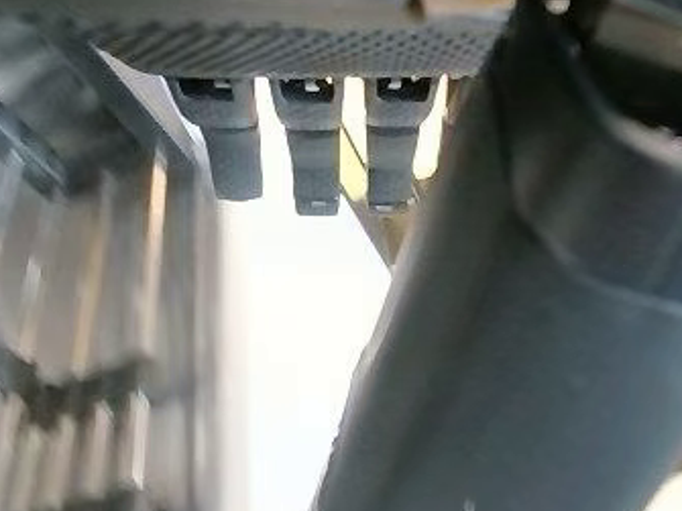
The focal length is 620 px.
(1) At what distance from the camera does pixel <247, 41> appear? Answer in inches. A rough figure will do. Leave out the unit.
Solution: 3
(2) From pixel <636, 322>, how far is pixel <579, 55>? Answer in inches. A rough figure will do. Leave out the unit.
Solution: 1
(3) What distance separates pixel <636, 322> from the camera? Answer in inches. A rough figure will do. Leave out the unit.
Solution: 2
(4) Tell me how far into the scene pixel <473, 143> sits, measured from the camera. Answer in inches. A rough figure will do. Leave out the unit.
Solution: 2
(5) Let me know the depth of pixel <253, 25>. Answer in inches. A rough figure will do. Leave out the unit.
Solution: 3
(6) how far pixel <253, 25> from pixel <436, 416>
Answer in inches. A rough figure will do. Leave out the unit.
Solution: 2
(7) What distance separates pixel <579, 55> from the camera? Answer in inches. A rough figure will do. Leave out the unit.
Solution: 2
